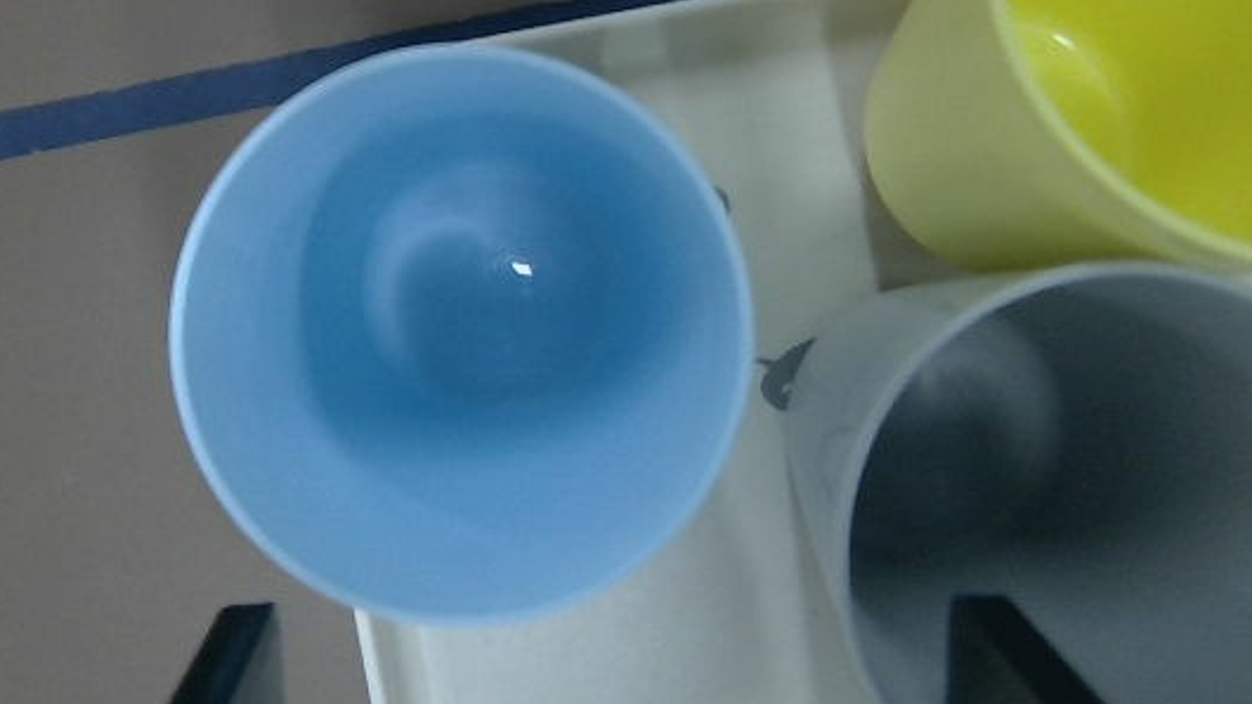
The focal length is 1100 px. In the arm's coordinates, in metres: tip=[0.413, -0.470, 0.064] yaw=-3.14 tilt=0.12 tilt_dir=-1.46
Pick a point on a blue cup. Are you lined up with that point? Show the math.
Blue cup: at (459, 327)
Going straight down, the gripper lands at: (589, 514)
Gap right in the picture: about -0.025 m
Gap up in the picture: about 0.039 m
Picture right, in the arm's axes = (cos(yaw), sin(yaw)) = (cos(-3.14), sin(-3.14)) = (-1.000, -0.002)
Picture up, in the arm's axes = (-sin(yaw), cos(yaw)) = (0.002, -1.000)
Move = gap right * picture right + gap up * picture up = -0.025 * (-1.000, -0.002) + 0.039 * (0.002, -1.000) = (0.025, -0.039) m
New position = tip + move = (0.413, -0.470) + (0.025, -0.039) = (0.438, -0.509) m
Length of the move = sqrt(0.025^2 + (-0.039)^2) = 0.046 m
Lined up (within 0.02 m)? 0.046 >= 0.02, so no
